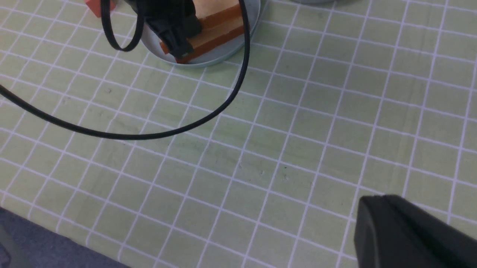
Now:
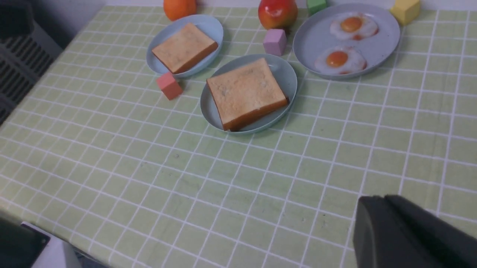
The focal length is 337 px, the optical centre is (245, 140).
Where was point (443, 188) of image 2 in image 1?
[417, 140]
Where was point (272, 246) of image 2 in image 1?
[226, 202]
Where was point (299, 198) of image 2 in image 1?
[258, 147]
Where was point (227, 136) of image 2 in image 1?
[172, 68]
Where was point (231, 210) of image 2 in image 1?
[178, 160]
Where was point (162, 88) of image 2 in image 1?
[87, 1]
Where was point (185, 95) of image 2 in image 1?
[118, 11]
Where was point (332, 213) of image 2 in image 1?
[295, 165]
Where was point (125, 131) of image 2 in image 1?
[40, 55]
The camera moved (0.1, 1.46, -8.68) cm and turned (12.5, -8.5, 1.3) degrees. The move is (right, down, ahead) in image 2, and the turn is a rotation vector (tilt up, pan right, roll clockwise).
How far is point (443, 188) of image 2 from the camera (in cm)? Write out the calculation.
In image 1: (417, 140)
Lens distortion: small
Corrected for the turn = (417, 140) rotated by (-12.5, 8.5, -1.3) degrees = (492, 213)
Shift in x = 492 − 443 = 49 px
Pixels from centre = 492 − 245 = 247 px
Depth = (focal length × move right − pixels from centre × move ahead) / shift = (337 × 0.1 − 247 × (-8.68)) / 49 = (33.7 − (-2143.96)) / 49 = 2177.66 / 49 = 44.4 cm
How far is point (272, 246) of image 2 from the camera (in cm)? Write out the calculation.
In image 1: (226, 202)
Lens distortion: small
Corrected for the turn = (226, 202) rotated by (-12.5, 8.5, -1.3) degrees = (279, 283)
Shift in y = 283 − 246 = 37 px
Pixels from centre = 283 − 140 = 143 px
Depth = (focal length × move down − pixels from centre × move ahead) / shift = (337 × 1.46 − 143 × (-8.68)) / 37 = (492.02 − (-1241.24)) / 37 = 1733.26 / 37 = 46.8 cm
